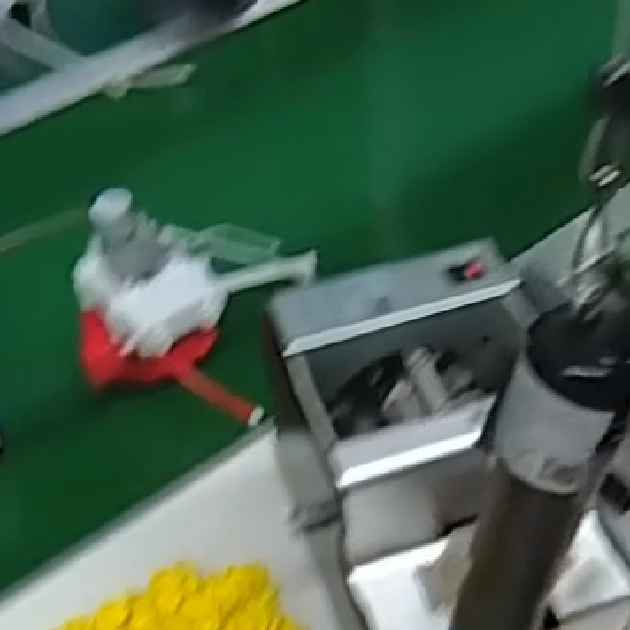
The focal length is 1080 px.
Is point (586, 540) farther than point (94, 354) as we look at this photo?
No

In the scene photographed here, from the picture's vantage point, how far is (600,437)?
34.5 centimetres

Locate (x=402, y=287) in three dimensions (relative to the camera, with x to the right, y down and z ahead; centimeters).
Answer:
(4.4, -1.4, 54.6)

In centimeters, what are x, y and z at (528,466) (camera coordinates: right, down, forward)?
(7.1, 5.0, 36.3)

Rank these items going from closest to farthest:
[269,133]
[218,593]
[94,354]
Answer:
[218,593], [94,354], [269,133]

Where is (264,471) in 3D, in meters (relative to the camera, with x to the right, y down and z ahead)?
(-0.029, 0.091, 0.630)

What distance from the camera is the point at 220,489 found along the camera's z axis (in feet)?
2.070

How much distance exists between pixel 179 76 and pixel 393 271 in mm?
464

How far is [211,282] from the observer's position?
0.680m

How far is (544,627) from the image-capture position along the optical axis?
0.496 metres

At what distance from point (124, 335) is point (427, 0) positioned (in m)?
0.635

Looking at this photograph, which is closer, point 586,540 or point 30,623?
point 586,540

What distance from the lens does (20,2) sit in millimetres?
998

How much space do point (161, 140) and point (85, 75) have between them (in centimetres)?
13.8

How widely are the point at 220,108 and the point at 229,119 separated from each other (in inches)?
0.62

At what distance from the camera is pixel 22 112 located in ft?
3.073

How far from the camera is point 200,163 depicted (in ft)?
3.574

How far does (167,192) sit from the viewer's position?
42.75 inches

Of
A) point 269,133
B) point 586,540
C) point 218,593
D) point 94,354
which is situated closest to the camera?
point 586,540

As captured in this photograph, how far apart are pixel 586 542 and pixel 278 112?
701 mm

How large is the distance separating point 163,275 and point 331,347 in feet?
0.628

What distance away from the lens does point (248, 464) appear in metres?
0.638
